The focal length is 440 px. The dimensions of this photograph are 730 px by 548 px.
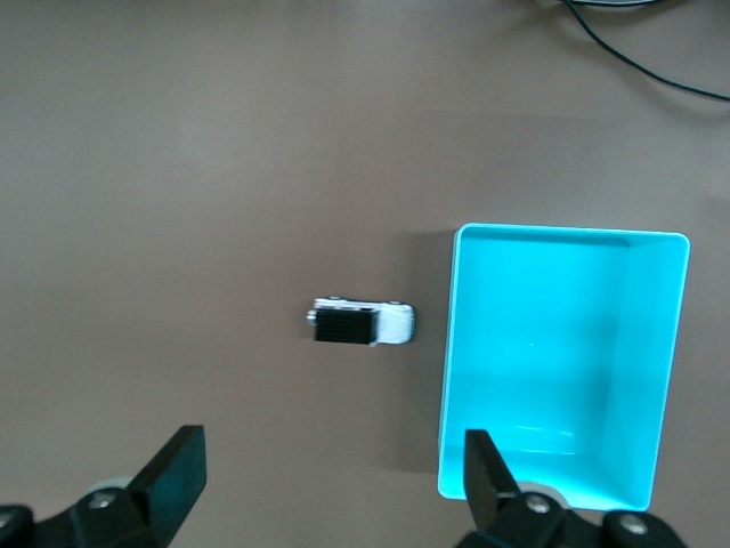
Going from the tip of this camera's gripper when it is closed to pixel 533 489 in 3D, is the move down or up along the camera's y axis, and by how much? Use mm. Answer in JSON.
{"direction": "down", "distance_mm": 201}

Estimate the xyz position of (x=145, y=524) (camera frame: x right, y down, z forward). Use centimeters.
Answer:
(-5.5, 6.2, 10.9)

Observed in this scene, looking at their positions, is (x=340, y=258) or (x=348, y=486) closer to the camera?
(x=340, y=258)

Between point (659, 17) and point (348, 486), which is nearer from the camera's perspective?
point (659, 17)

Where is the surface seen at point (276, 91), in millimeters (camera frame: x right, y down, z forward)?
(-115, -232, 556)

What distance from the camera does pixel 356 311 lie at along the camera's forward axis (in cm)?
54.2

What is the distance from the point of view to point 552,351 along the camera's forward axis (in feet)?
1.914

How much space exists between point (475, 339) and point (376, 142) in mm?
287

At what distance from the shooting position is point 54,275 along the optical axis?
0.608m

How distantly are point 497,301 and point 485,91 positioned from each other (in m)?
0.265

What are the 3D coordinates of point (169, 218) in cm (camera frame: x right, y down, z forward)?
(-26.5, -7.6, 58.7)

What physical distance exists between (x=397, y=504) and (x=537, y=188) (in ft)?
1.555

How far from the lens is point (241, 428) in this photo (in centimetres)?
62.5

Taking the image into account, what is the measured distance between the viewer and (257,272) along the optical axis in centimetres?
59.1

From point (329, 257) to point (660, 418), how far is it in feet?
1.412

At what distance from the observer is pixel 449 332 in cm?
51.7

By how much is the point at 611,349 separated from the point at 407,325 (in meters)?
0.275

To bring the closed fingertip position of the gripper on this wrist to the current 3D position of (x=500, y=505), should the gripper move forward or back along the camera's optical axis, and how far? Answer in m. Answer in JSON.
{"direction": "back", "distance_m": 0.052}

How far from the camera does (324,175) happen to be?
567 millimetres

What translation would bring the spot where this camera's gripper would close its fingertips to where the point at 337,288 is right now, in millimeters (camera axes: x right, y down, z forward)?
(-30, -43, 424)

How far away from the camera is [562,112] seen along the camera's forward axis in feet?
1.770

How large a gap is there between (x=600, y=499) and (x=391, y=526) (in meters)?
0.284

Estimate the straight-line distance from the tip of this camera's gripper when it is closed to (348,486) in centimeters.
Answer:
52.4

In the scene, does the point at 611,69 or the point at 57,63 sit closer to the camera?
the point at 611,69

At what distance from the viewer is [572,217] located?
1.826 feet
